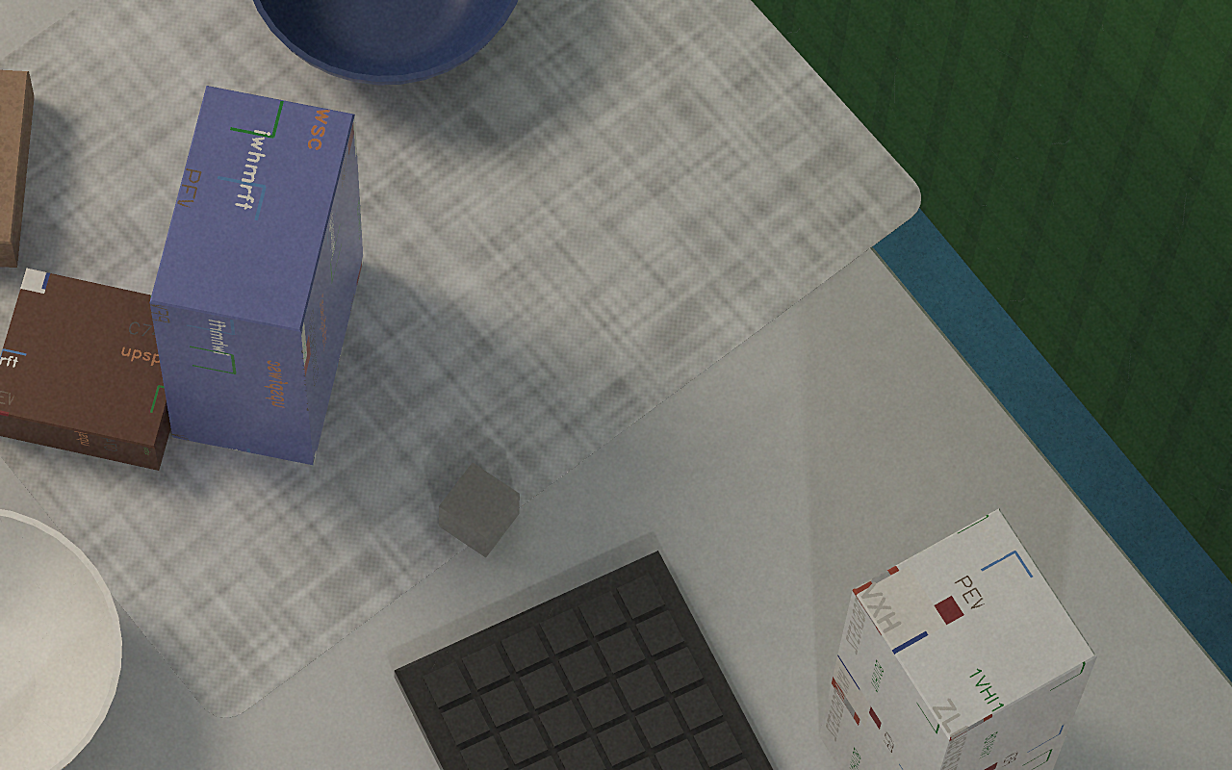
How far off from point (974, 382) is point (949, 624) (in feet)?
0.89

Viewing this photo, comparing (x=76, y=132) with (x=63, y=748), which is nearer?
(x=63, y=748)

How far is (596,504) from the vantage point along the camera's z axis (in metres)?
2.04

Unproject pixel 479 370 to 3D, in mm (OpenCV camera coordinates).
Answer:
(-62, -7, 2063)

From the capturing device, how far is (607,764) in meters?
1.98

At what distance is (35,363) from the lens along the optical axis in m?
2.03

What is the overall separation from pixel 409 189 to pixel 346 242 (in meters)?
0.10

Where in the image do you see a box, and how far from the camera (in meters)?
[957,661], 1.812 meters

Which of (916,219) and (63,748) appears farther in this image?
(916,219)

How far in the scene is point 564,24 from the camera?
213.1cm

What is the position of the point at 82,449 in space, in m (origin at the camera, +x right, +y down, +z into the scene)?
(-0.240, 0.029, 2.035)

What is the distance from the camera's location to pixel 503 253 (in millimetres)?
2085

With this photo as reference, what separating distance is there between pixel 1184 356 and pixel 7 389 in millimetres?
907

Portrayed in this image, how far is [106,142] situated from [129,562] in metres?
0.21

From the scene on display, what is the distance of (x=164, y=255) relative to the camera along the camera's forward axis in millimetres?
1910

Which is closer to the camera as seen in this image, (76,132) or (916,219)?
(76,132)

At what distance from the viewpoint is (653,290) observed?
2.08 m

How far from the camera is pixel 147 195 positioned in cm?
209.1
